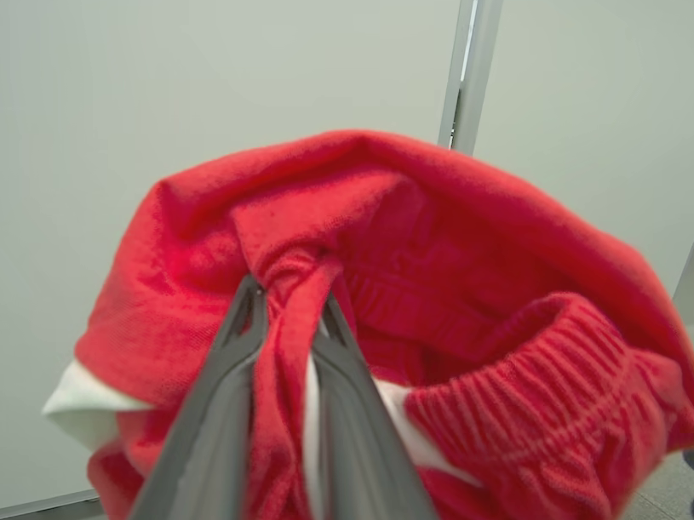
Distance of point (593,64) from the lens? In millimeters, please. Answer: About 892 millimeters.
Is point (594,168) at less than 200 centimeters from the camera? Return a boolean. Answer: True
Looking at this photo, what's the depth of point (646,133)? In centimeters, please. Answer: About 106.4 centimeters.
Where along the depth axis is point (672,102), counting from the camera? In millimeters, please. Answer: About 1081 millimeters.
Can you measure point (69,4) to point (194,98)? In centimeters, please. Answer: About 16.5 centimeters.
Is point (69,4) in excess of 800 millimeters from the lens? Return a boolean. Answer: False
